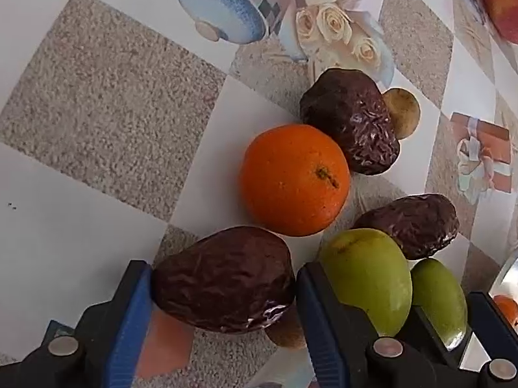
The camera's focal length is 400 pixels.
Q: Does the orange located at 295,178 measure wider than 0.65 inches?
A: yes
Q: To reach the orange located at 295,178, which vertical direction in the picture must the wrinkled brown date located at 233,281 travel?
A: up
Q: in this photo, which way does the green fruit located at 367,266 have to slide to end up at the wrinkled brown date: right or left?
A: left
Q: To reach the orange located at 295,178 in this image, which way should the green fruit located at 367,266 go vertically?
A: up
